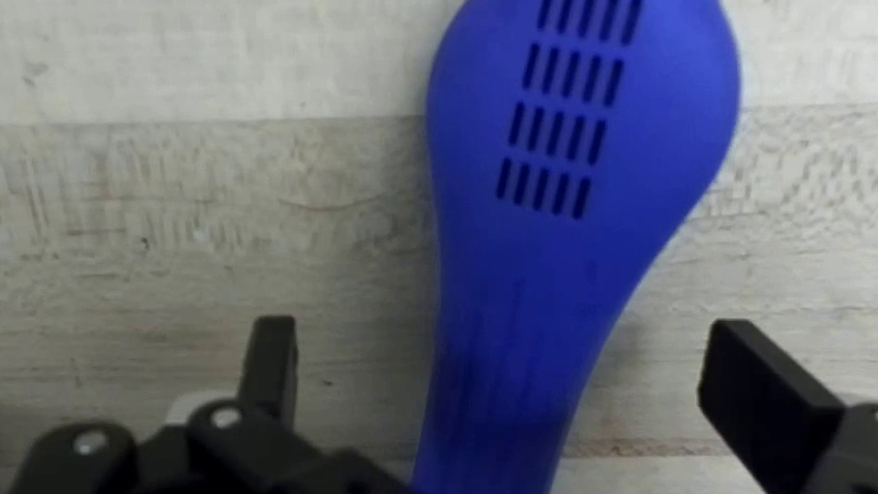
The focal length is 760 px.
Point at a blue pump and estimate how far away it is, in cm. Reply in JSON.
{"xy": [587, 76], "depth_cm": 12.6}
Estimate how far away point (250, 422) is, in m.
0.115
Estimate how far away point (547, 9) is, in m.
0.128
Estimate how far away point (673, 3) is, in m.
0.122
